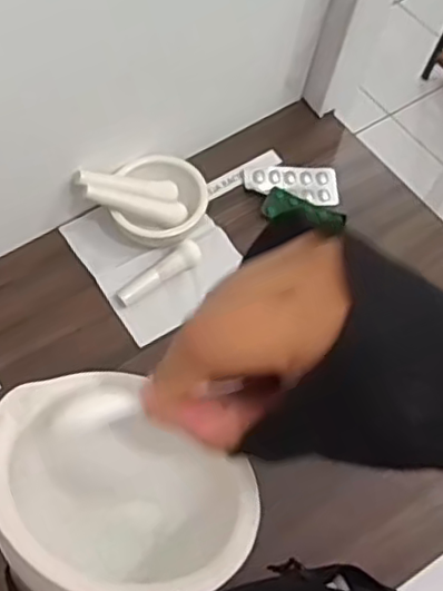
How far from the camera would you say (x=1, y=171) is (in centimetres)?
66.3

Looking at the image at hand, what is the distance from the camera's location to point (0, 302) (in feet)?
2.222

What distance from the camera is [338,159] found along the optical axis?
2.592 feet

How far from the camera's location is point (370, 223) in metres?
0.743

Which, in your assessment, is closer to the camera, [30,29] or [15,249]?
[30,29]

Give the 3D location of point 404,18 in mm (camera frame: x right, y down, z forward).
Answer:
(485, -750, 1977)

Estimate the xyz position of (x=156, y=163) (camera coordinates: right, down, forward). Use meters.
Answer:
(-0.067, -0.134, 0.702)

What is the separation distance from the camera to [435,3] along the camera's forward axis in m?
1.971

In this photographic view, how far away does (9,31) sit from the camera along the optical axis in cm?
60.7

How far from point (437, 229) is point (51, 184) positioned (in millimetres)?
396

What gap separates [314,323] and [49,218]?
0.546 metres

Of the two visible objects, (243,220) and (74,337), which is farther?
(243,220)

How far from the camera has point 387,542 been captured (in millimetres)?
628

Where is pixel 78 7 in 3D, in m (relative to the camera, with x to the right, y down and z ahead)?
(-0.127, -0.255, 0.605)

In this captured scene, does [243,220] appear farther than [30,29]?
Yes

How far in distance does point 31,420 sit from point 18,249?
1.613 ft

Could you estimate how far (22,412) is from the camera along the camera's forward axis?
25.7 centimetres

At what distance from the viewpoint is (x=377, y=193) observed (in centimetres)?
76.2

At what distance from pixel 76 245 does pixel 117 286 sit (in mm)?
71

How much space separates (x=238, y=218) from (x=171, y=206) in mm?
78

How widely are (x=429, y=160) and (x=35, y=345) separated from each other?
4.467ft
